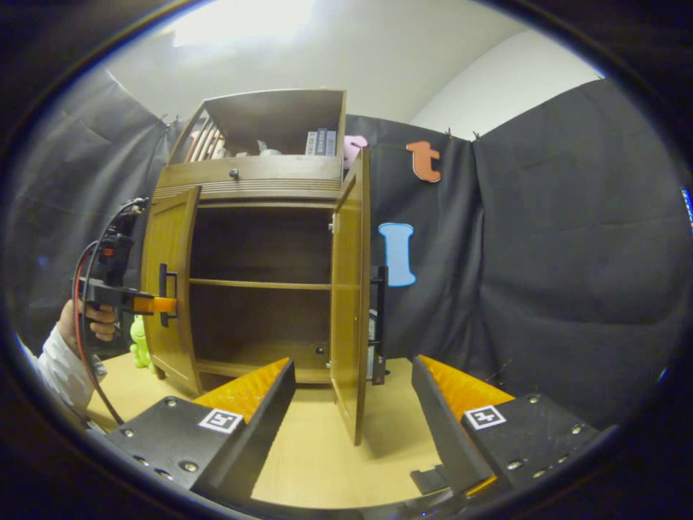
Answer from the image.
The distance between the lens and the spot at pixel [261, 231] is 873 millimetres.
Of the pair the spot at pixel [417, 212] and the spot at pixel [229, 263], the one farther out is the spot at pixel [417, 212].
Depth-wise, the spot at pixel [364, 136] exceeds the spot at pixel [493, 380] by 277 millimetres.
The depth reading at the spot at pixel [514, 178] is 808 millimetres.
